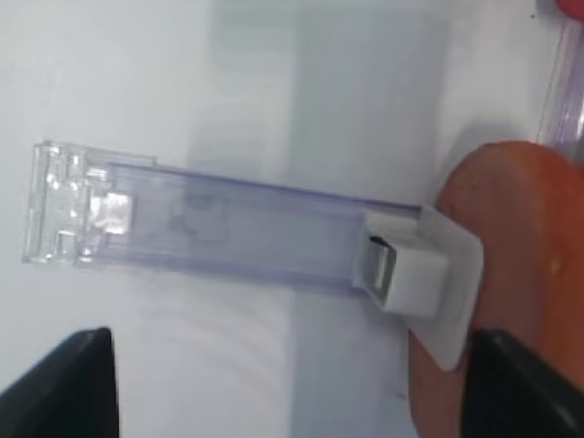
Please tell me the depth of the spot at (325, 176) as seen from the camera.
approximately 24.9 cm

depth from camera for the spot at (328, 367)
approximately 26.6 cm

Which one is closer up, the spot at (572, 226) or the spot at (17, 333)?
the spot at (572, 226)

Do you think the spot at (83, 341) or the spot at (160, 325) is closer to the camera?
the spot at (83, 341)

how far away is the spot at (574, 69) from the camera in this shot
approximately 25.0 cm

